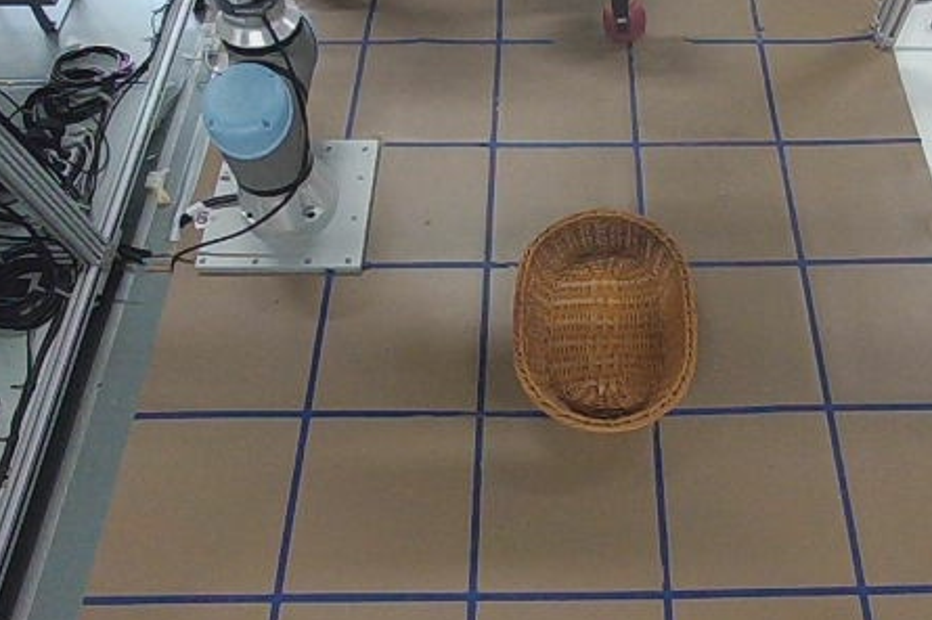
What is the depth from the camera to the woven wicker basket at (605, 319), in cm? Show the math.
Actual size ≈ 24.9 cm
Edges: (514, 319), (696, 319)
Size in pixels = 696 - 514 = 182 px
Focal length ≈ 770 px
Depth = focal length · actual size / size in pixels = 770 · 24.9 / 182 = 105.3 cm
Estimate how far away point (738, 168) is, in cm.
127.0
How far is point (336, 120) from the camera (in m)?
1.326
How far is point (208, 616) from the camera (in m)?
0.935
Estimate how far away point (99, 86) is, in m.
2.250
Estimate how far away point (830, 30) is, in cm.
143.5
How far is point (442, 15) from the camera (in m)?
1.456
